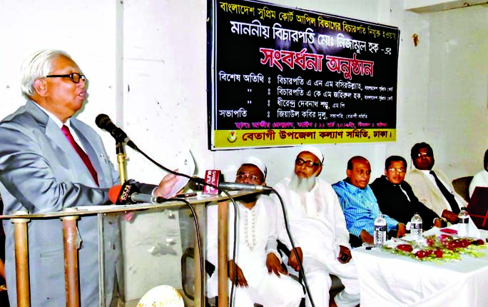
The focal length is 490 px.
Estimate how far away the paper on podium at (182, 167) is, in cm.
204.9
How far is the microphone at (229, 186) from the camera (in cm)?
200.6
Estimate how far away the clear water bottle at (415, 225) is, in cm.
350.6
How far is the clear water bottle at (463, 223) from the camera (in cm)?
363.9
